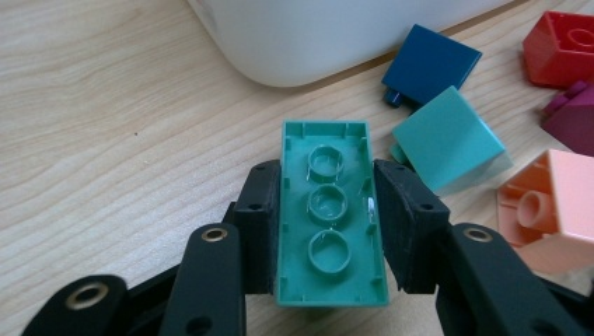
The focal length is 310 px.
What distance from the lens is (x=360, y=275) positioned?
8.2 centimetres

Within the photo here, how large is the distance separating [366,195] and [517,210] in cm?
6.4

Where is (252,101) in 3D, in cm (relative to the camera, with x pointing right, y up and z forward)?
(-2.2, 3.4, 15.3)

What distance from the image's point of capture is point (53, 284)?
0.357 feet

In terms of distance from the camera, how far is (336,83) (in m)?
0.16

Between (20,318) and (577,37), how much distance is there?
265 millimetres

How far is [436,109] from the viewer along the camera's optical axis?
0.12 meters

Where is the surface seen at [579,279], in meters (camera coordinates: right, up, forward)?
(0.103, -0.040, 0.110)

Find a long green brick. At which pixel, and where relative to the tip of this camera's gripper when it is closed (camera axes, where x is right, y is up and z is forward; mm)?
(329, 216), offset (0, -7, -22)

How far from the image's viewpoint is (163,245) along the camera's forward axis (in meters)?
0.12

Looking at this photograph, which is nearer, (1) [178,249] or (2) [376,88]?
(1) [178,249]

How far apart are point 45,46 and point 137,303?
0.608ft

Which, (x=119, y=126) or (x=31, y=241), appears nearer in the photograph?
(x=31, y=241)

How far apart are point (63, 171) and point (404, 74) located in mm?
158

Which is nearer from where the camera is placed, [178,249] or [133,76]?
[178,249]

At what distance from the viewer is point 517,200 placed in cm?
11.8

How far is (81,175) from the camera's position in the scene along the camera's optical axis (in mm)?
131

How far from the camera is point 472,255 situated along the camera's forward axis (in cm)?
6.1
